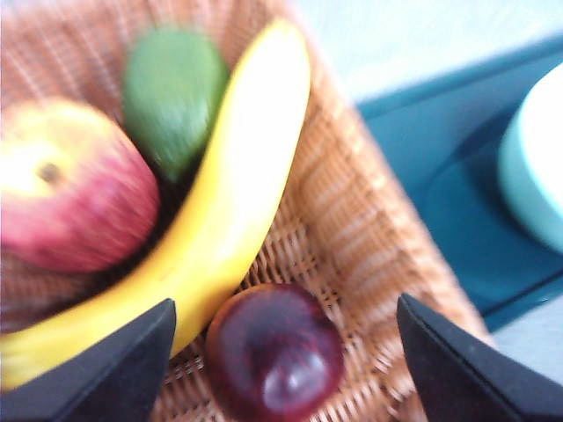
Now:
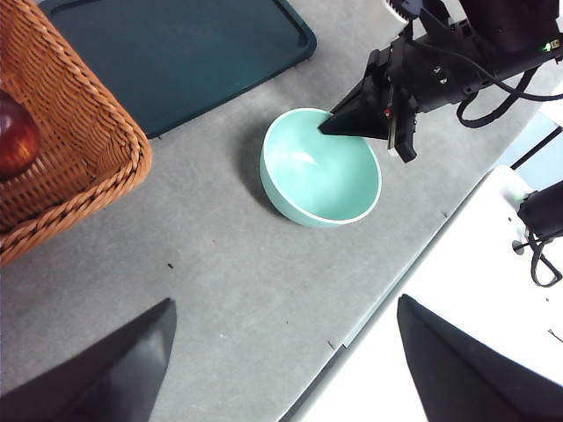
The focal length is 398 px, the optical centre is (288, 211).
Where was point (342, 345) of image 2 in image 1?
out of view
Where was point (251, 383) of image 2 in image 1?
out of view
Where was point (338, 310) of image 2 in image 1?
out of view
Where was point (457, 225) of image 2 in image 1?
out of view
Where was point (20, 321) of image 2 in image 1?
out of view
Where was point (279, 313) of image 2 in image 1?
out of view
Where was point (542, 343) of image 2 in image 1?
out of view
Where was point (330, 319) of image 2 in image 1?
out of view
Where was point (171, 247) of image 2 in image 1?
out of view
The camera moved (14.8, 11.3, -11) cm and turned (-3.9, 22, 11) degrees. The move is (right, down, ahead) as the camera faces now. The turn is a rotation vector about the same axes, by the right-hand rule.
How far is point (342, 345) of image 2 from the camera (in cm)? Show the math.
Match in image 1: out of view, so can't triangulate
Estimated depth ≈ 37.0 cm
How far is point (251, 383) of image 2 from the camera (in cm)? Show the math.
Match in image 1: out of view, so can't triangulate
Estimated depth ≈ 32.6 cm
